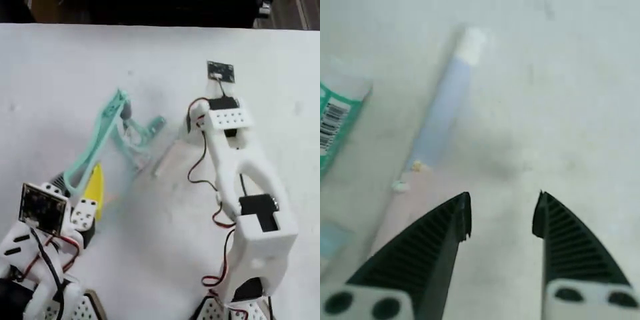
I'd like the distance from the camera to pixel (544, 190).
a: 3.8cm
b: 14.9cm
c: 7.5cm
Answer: b
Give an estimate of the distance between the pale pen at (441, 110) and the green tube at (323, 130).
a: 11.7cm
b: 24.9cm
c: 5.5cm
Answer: c
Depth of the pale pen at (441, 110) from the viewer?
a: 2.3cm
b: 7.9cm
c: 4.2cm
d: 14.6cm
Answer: d
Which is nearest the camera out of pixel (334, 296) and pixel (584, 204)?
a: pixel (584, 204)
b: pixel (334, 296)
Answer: b
